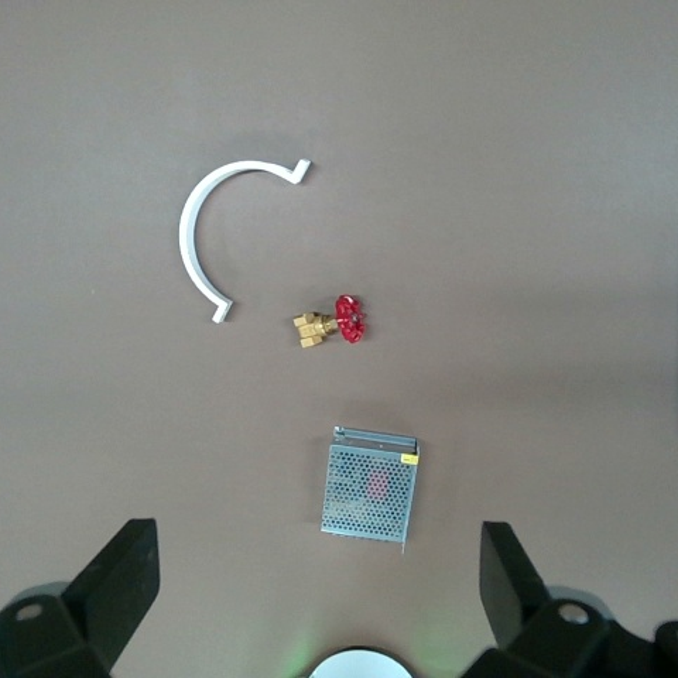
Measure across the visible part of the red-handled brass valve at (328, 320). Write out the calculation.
True size ≈ 7.6 cm
Edge pixels: (294, 324), (363, 317)
Size in the image = √((363 - 294)² + (324 - 317)²) = 69 px
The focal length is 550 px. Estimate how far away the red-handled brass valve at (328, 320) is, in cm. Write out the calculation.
Depth = focal length × true size / size in the image = 550 × 7.6 / 69 = 60.6 cm
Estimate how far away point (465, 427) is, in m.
0.63
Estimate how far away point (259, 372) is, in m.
0.64
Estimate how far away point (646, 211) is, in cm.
57.0
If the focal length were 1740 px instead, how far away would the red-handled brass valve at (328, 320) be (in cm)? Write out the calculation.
Depth = focal length × true size / size in the image = 1740 × 7.6 / 69 = 191.7 cm
